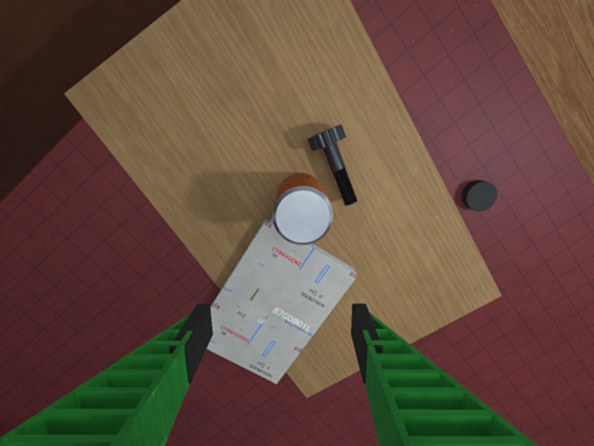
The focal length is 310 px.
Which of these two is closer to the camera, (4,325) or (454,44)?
(454,44)

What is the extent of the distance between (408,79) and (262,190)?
0.247 m

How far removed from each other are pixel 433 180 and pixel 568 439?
58.3 cm

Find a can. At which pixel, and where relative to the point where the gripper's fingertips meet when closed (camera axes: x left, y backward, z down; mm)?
(302, 210), offset (-12, -193, -56)

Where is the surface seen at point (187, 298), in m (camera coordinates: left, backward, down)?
(0.175, -0.497, 0.121)

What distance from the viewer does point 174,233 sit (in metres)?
0.467

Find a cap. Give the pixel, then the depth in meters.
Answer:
(479, 195), 0.438 meters

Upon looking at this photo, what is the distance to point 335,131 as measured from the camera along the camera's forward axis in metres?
0.385

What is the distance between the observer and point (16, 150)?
2.736 ft

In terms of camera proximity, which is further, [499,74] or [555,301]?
[555,301]

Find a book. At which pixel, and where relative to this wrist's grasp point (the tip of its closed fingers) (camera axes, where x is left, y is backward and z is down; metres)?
(275, 302), offset (0.027, -0.340, 0.079)

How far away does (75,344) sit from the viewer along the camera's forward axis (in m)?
0.519

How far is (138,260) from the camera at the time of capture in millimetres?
478

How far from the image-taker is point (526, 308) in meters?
0.508

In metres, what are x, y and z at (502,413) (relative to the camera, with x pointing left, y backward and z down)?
(-0.375, -0.568, 0.346)

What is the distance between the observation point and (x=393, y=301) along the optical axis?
50.2 centimetres

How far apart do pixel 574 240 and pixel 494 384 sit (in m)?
0.279

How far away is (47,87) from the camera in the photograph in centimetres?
71.8

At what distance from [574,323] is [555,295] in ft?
0.226

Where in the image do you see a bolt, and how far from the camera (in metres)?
[335, 160], 0.405 metres
